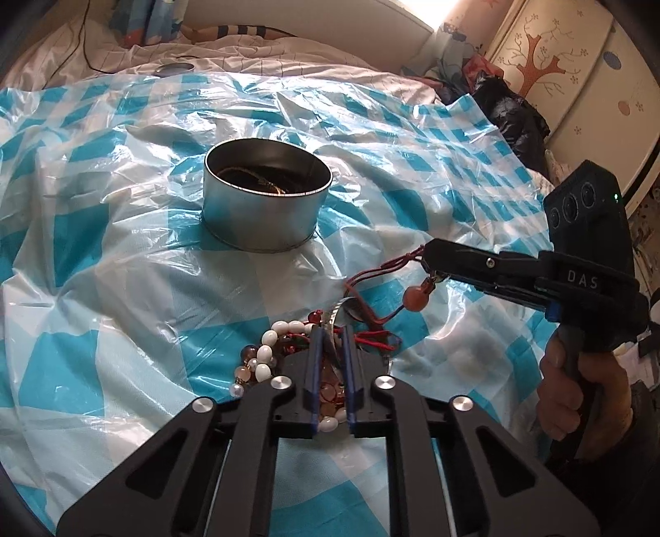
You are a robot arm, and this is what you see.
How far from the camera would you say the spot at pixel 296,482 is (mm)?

87 mm

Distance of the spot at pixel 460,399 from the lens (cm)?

6.7 cm

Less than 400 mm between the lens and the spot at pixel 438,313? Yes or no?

Yes

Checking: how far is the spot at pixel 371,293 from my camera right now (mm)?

189 mm

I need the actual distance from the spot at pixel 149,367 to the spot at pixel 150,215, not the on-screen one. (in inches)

4.3 in

